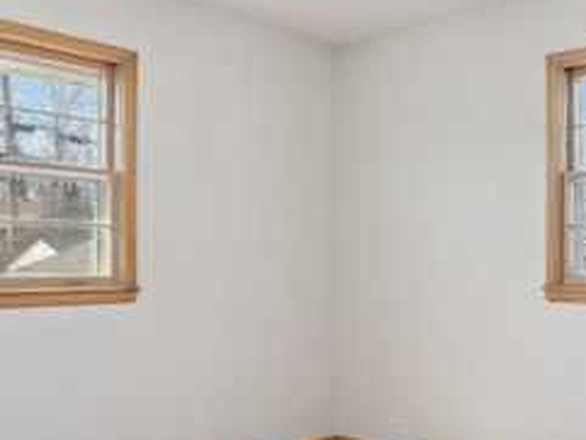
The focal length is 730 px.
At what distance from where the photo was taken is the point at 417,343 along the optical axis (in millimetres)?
4374

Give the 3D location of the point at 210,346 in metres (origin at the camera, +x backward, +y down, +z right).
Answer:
(-4.28, 0.73, -0.44)

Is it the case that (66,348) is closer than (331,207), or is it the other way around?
(66,348)

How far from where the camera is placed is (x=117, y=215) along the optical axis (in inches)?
158

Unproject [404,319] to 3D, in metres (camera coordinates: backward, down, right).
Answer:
(-4.46, 0.62, 0.71)

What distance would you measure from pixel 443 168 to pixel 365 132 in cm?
70

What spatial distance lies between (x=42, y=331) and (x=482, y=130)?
2.50 meters

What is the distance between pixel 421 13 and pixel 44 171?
2.21 m

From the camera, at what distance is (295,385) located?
468 cm

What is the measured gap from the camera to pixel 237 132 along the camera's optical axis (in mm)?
4465

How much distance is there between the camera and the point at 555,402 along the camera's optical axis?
362cm

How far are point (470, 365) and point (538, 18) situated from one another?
6.49ft

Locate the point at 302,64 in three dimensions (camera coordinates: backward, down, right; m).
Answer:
(-4.84, -1.00, 0.10)

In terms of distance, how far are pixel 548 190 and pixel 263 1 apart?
1.90 m

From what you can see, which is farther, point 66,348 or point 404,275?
point 404,275

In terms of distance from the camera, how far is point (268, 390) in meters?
4.53

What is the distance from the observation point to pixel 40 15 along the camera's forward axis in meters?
3.76

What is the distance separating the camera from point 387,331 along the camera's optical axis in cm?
457

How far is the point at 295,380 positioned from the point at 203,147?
1.57 m

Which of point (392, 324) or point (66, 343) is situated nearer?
point (66, 343)

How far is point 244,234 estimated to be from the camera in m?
4.48
